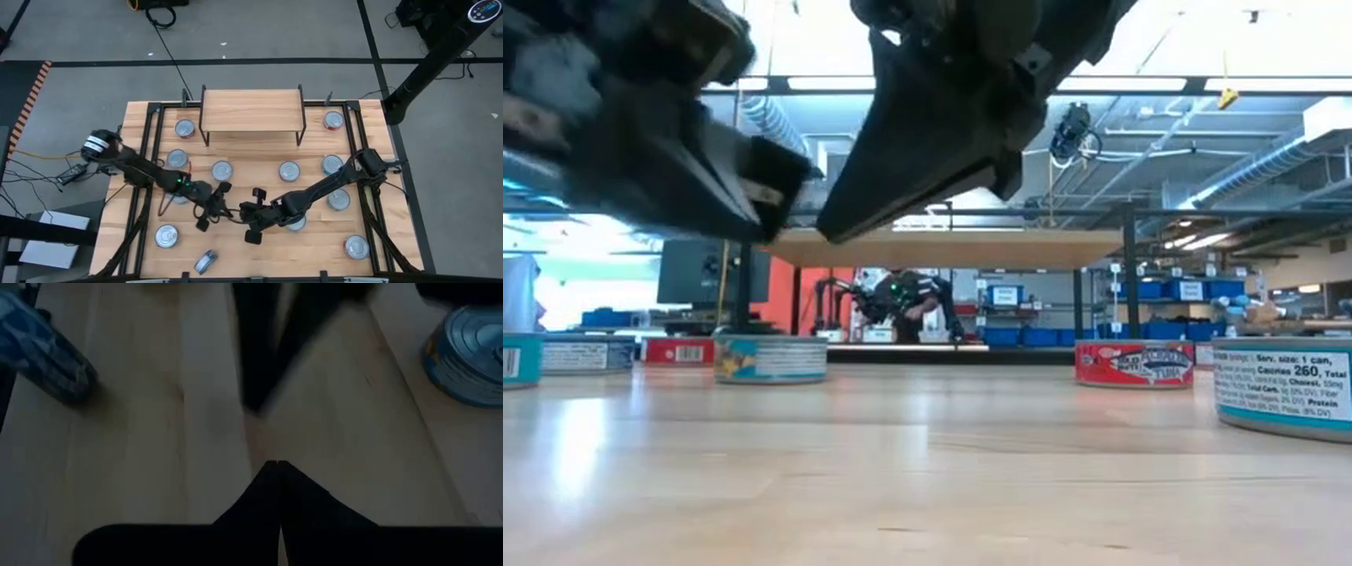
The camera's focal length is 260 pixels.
Getting the TCP in line with the can near [467, 353] takes 5.8 inches to the right and 1.6 inches up.
The range from the camera to the can near [467, 353] is 7.3 inches.
